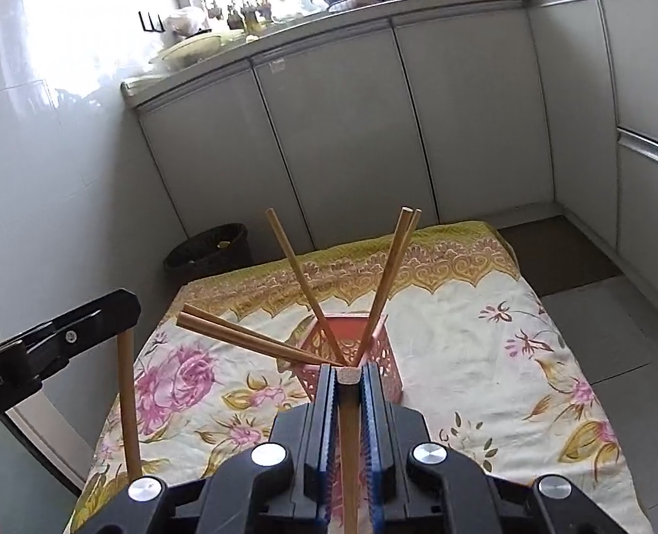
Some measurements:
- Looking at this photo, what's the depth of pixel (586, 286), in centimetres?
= 88.0
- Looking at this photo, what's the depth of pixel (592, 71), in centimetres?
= 68.1
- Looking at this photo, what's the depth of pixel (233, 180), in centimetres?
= 118.2
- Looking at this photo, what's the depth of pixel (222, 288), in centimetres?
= 73.5
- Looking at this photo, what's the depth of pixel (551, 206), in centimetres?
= 116.2
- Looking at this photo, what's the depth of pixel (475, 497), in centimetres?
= 6.1
